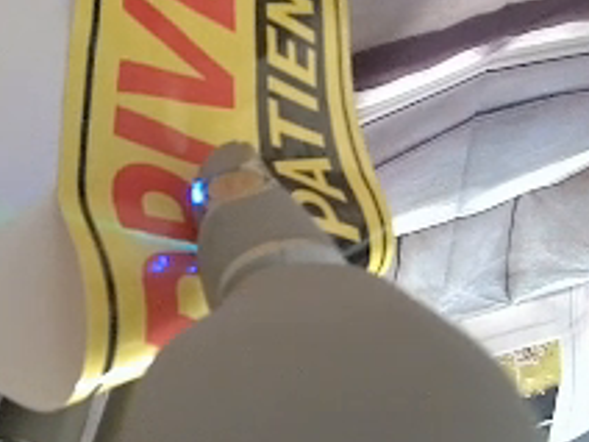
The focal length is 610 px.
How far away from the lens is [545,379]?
102.1cm

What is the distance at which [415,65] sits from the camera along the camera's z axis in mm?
711

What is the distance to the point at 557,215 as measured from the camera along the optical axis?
98.9cm

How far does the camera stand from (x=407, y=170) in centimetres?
76.3

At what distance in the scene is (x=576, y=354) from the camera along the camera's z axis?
40.90 inches

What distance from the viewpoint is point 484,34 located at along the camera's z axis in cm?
76.3

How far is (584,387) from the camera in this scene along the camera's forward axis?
3.466ft

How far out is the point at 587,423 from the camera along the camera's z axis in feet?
3.59
